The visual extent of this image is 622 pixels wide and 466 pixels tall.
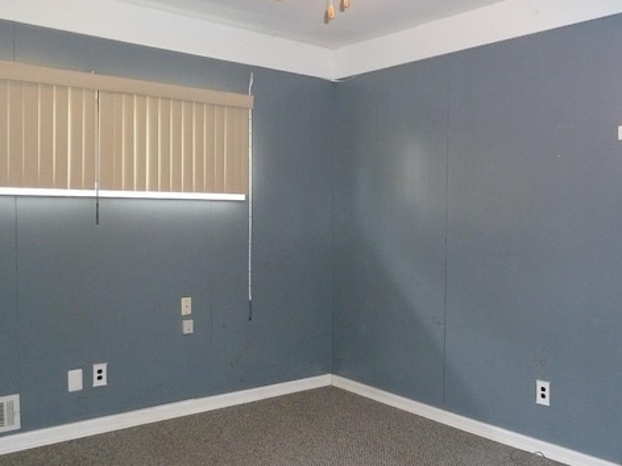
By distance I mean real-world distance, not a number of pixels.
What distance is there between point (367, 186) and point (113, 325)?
77.3 inches

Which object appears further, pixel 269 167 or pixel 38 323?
pixel 269 167

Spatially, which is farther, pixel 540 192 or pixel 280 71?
pixel 280 71

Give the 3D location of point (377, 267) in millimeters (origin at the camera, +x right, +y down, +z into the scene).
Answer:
(483, 253, 4303)

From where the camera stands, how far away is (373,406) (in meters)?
4.15

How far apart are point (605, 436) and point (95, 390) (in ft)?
9.45

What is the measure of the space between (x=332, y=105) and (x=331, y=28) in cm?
69

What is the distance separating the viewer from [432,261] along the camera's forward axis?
12.8 ft

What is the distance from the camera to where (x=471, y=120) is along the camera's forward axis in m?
3.66

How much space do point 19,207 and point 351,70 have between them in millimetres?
2454

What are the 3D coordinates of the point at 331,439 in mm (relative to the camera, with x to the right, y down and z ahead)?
(123, 1222, 3535)

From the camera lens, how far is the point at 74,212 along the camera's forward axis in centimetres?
358

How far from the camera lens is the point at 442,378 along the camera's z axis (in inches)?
151

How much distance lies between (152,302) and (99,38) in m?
1.62

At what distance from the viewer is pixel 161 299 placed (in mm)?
3890

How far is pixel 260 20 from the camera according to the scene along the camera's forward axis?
3995mm

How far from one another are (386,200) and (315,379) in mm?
1483

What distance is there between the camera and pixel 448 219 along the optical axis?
3.79 meters

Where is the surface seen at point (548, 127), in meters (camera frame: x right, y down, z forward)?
(1.32, -0.59, 3.25)

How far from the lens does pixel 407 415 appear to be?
3955mm

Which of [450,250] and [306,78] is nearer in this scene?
[450,250]
